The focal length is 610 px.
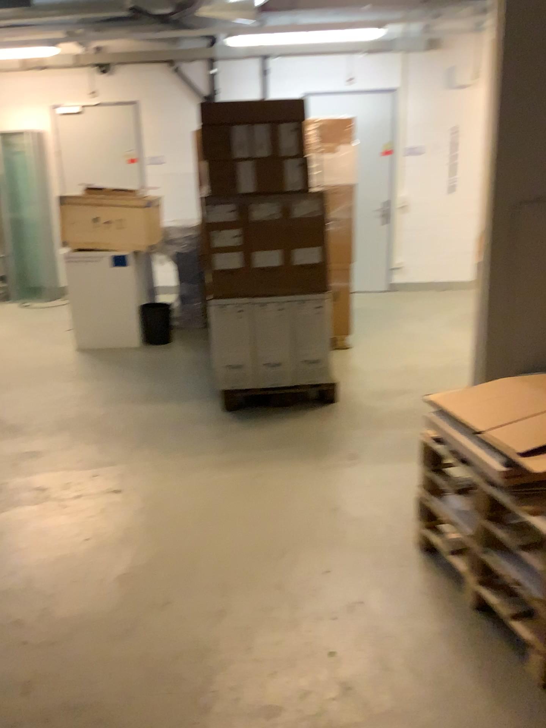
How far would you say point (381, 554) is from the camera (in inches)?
97.7

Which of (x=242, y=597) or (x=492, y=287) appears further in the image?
(x=492, y=287)

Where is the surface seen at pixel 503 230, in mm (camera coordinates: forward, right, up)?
(2914, 1115, 605)

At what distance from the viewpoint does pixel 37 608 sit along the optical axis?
2.26 m

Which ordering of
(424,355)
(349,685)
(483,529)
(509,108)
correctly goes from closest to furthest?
(349,685) → (483,529) → (509,108) → (424,355)

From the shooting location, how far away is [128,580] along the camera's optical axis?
239cm

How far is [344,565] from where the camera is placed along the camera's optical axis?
7.95ft

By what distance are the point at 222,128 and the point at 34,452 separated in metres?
2.18

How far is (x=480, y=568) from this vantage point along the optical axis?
2.16m

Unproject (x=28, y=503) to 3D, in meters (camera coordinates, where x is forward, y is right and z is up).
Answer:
(2.98, -1.20, -0.73)

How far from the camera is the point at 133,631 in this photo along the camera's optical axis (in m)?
2.12

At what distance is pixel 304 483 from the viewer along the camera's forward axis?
3068mm

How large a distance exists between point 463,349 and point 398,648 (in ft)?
10.7

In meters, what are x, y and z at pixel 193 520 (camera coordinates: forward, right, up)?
(2.78, -0.36, -0.76)

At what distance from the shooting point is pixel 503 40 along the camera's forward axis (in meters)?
2.78

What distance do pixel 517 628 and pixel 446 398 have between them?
32.6 inches

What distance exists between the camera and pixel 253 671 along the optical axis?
194 centimetres

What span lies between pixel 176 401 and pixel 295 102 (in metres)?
2.08

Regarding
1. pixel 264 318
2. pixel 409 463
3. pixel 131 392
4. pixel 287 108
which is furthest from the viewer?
pixel 131 392

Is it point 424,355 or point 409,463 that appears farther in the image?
point 424,355

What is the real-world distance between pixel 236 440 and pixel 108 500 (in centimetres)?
87

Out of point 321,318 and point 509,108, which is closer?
point 509,108

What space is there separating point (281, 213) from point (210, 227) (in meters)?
0.45
